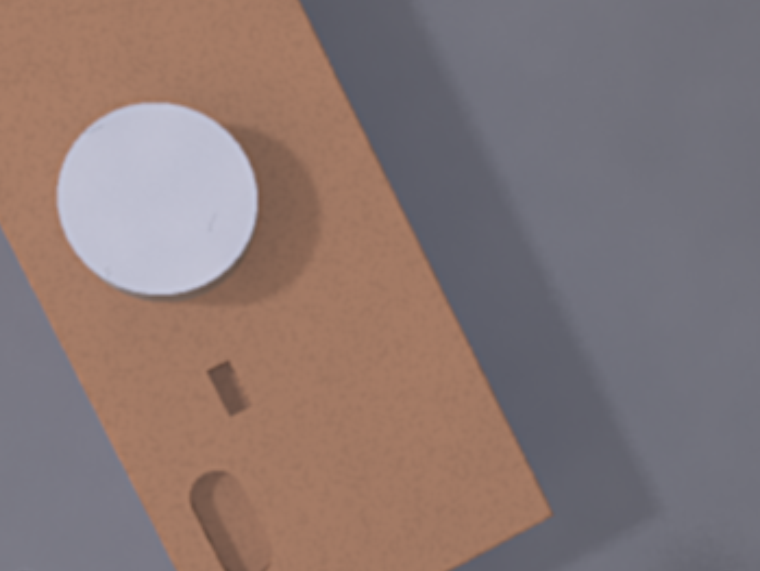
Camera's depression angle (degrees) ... 81
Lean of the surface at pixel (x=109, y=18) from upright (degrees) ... 90
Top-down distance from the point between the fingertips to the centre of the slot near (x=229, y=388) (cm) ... 3
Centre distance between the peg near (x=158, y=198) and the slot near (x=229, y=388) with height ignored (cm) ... 3
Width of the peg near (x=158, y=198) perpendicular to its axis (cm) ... 3
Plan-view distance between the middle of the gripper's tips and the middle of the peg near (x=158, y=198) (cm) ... 7
